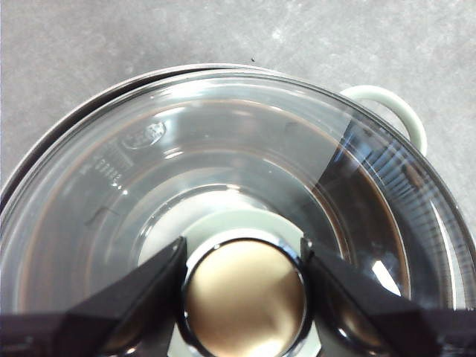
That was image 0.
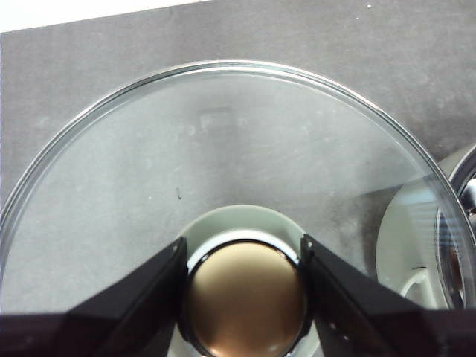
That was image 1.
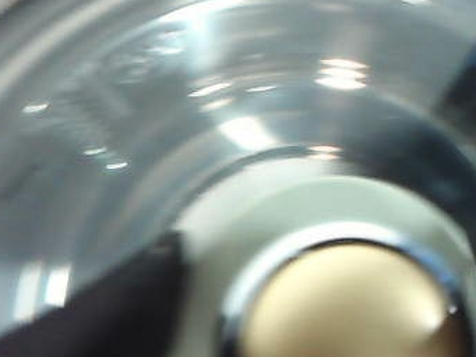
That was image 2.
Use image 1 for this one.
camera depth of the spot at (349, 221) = 40 cm
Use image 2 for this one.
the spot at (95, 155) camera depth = 21 cm
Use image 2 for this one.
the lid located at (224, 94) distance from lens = 21 cm
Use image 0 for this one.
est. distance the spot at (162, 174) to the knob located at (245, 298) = 10 cm
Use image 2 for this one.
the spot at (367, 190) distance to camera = 13 cm
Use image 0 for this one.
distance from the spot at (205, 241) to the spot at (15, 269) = 10 cm
